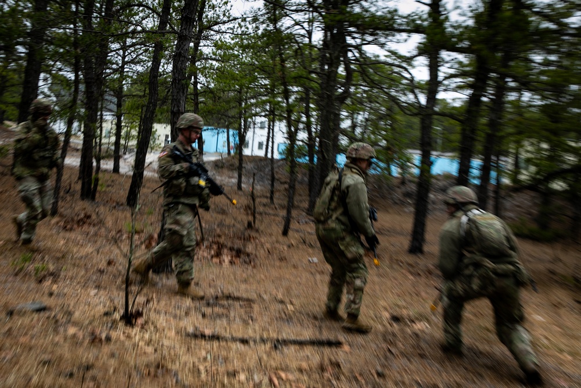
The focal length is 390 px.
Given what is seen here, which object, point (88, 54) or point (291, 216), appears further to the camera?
point (291, 216)

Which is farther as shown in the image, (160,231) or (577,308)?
(577,308)

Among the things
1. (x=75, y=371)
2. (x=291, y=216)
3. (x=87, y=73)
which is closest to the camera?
(x=75, y=371)

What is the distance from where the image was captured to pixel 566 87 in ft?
21.0

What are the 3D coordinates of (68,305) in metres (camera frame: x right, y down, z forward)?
(-2.34, 1.17, 4.15)

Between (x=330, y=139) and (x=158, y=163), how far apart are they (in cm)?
519

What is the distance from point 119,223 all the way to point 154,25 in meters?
6.08

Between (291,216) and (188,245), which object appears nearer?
(188,245)

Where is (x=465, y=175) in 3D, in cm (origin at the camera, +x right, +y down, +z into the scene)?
(390, -40, 881)

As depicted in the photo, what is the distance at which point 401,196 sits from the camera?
85.6 feet

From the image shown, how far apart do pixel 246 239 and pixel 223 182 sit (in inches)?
659

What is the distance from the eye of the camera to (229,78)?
34.4 feet

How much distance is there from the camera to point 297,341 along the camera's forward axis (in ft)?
13.9

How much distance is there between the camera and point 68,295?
4469 mm

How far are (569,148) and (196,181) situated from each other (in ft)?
21.8

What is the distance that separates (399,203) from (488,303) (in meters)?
18.3

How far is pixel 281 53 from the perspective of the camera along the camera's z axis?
10.1 metres

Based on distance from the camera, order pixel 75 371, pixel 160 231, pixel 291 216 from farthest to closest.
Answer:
1. pixel 291 216
2. pixel 160 231
3. pixel 75 371

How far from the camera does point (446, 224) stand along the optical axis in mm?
4590

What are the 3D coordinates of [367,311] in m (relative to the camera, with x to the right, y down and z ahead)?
(1.18, 1.79, 6.03)

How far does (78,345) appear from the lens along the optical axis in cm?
326

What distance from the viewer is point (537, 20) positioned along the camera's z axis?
6375 millimetres

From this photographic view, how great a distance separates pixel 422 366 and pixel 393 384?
2.15ft
